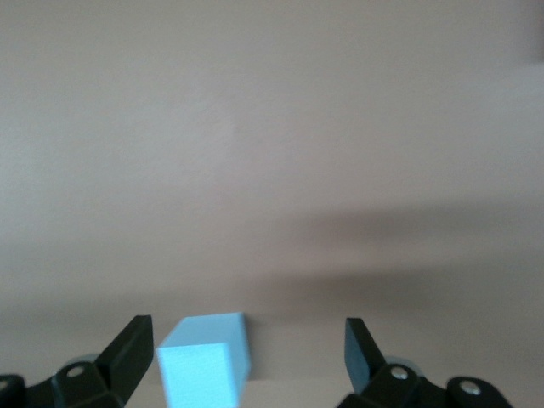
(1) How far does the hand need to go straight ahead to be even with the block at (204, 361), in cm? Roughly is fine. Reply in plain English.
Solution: Close to 10 centimeters.
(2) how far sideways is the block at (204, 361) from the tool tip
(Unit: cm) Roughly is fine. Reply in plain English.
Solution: It comes to 5 centimeters left.
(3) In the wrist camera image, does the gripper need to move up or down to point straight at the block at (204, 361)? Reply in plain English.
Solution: Needs to go down.
